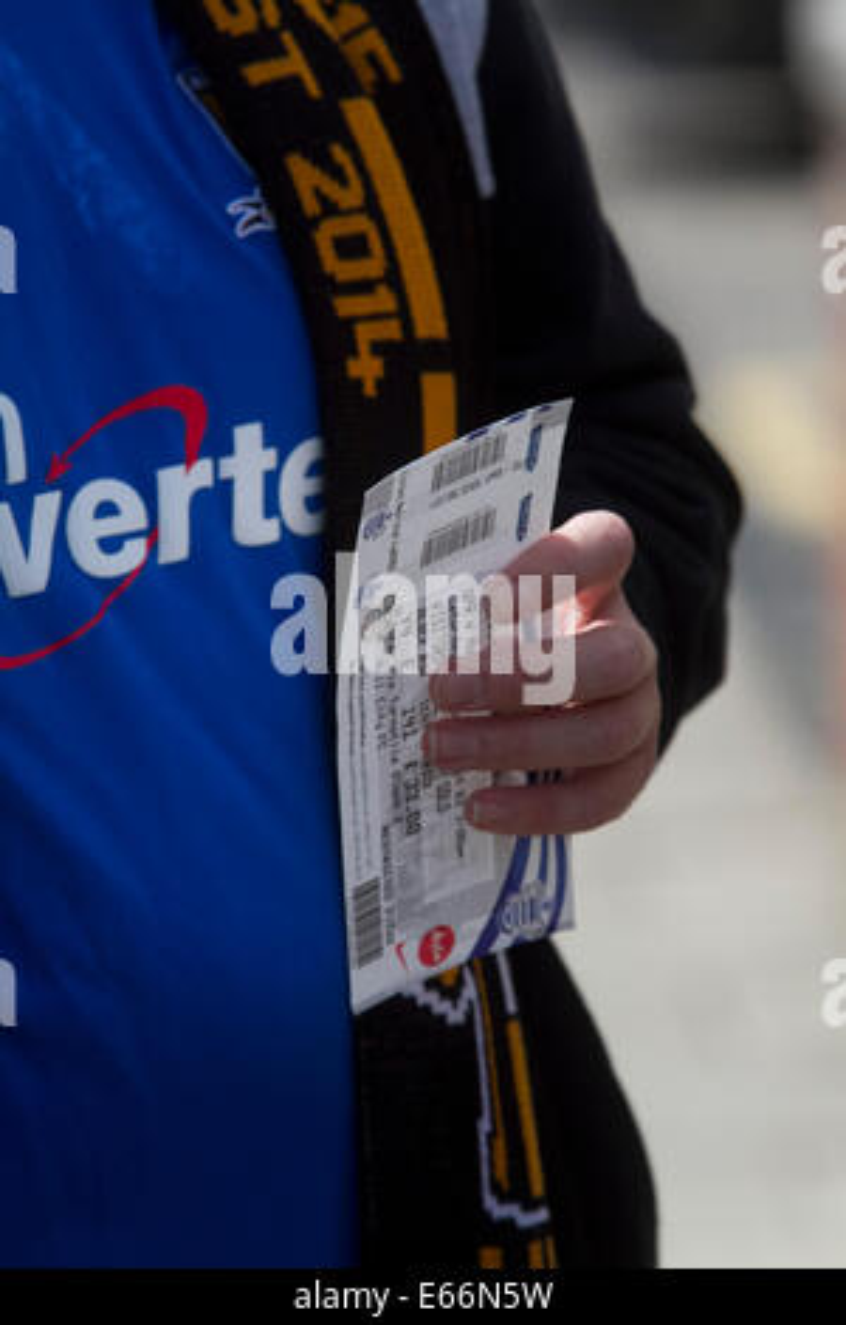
Depth to the folded ticket @ (390, 706), please. Tell me briefly.

The depth is 86cm.

What's the depth of the barcode on ticket @ (368, 923) in this frame? Tell me briefly.

The camera is 87cm from the barcode on ticket @ (368, 923).

Could you estimate how far the surface at (272, 627) is from the camera? Tell me briefly.

Approximately 87cm.

Calculate the distance from the folded ticket @ (390, 706) to the barcode on ticket @ (368, 923). Tell me briefly.

Around 6cm, point to point.

Based on this photo, what's the distance between the surface at (204, 579) and the surface at (336, 80)? Tell me briefly.

15cm or so.

Looking at this photo, what's the depth of the surface at (336, 80)? Tell me briefly.

91cm or so.

